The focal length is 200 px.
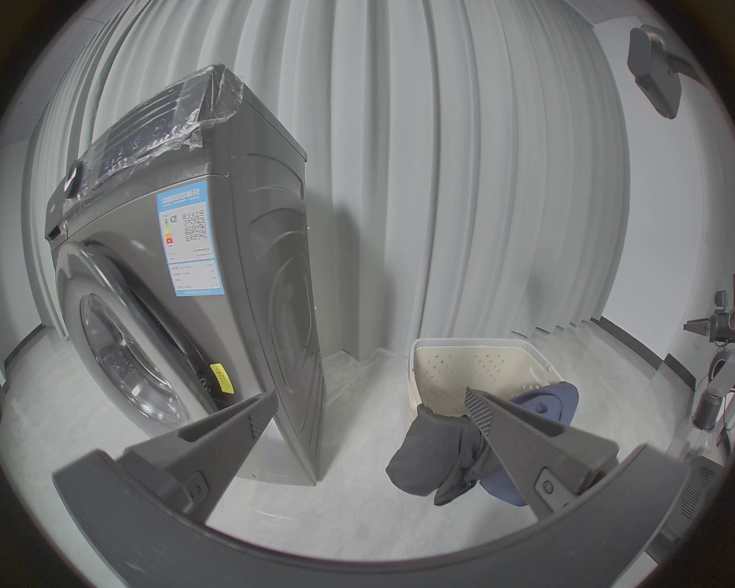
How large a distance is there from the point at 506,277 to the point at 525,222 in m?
0.28

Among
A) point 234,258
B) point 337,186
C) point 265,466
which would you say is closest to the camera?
point 234,258

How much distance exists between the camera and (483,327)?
0.93m

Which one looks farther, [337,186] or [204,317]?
[337,186]

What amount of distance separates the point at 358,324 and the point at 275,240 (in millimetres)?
594

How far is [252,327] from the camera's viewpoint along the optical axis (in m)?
0.21

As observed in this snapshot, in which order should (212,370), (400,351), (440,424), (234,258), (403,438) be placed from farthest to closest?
(400,351) > (403,438) > (440,424) > (212,370) > (234,258)

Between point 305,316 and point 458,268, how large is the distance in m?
0.62

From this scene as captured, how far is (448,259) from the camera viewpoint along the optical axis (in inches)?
30.68

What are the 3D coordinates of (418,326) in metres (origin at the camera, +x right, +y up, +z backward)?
(0.239, -0.153, -0.891)

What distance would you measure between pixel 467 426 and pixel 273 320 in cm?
36.8

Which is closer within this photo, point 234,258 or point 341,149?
point 234,258

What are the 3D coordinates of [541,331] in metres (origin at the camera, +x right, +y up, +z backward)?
(1.206, -0.261, -1.086)

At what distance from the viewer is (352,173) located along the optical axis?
2.014 ft

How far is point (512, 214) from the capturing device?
74.3 cm

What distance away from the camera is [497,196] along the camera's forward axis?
2.255ft

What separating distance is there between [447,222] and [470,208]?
0.11 metres

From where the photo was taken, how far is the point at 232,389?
0.23 metres

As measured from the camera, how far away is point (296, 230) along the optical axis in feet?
1.33

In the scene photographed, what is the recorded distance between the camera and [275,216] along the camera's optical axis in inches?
11.11

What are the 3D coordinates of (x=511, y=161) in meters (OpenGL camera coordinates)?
(0.585, 0.534, -0.603)

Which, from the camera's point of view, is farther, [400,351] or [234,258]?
[400,351]

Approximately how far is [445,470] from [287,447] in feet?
0.97
